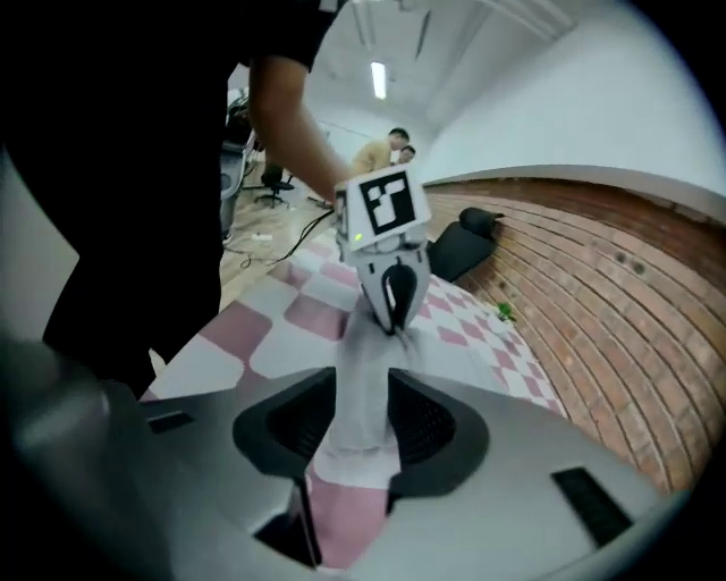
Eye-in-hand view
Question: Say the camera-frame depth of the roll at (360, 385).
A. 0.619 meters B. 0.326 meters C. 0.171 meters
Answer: C

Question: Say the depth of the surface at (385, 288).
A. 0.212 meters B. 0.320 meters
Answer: A

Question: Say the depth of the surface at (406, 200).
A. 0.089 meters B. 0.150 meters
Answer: B

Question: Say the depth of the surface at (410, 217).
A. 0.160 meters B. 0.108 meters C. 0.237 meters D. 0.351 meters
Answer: A

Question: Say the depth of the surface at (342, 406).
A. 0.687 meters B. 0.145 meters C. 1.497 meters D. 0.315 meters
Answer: B

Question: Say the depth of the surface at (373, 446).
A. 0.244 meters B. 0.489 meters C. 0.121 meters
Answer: C

